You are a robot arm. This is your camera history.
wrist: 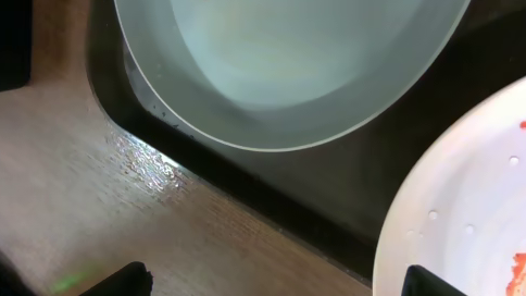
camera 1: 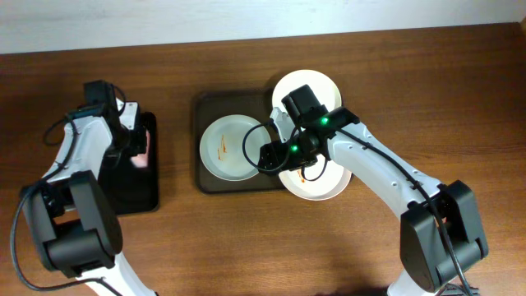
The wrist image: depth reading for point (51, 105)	12.0 inches.
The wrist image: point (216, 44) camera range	8.2 inches.
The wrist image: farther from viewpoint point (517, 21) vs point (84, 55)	Point (84, 55).
